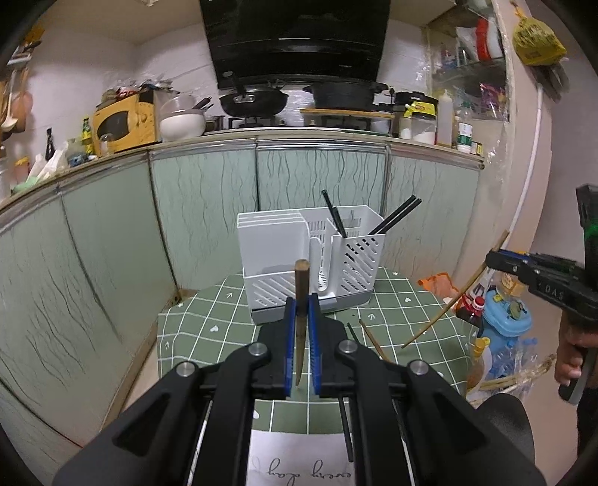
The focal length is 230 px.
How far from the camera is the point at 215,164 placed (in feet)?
2.434

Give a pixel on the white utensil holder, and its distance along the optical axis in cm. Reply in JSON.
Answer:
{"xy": [274, 239], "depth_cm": 35.0}

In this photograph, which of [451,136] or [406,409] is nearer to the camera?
[406,409]

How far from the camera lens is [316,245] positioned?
352mm

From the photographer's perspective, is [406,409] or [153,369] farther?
[153,369]

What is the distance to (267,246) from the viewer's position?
1.162 feet

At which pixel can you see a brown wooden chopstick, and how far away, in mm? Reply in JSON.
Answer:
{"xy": [301, 276], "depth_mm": 105}

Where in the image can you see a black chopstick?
[353,332]

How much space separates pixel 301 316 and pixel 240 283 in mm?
414

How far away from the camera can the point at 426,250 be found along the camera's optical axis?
2.809 ft

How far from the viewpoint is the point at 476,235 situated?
75.7 cm

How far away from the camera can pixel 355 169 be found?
736mm

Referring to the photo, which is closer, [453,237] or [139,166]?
[139,166]

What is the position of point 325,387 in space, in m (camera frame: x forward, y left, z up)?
(0.063, -0.008, -0.044)

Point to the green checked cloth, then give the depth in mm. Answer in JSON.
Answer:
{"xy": [209, 321], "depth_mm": 394}

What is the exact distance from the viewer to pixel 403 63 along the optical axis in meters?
0.928

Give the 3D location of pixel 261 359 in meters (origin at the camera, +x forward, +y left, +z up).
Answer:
(0.073, 0.013, -0.039)

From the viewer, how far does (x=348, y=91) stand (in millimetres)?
782

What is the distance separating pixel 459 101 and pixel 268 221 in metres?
1.209

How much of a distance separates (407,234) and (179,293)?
1.091 m

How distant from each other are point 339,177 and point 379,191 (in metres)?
0.151
